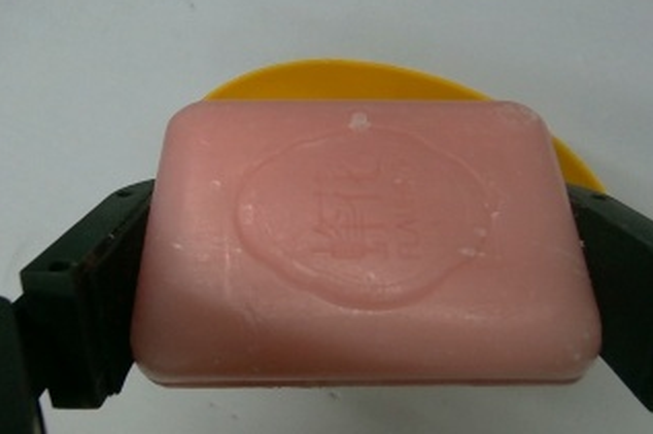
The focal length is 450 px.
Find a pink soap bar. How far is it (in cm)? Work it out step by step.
Position in the image: (363, 258)
Edge pixels: (145, 243), (579, 243)
Span in pixels = 579 − 145 = 434 px
Real span ≈ 7.5 cm
Depth = focal length × real span / span in pixels = 450 × 7.5 / 434 = 7.8 cm
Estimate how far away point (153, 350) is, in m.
0.07
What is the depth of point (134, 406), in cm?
17.3
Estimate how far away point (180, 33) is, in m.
0.23
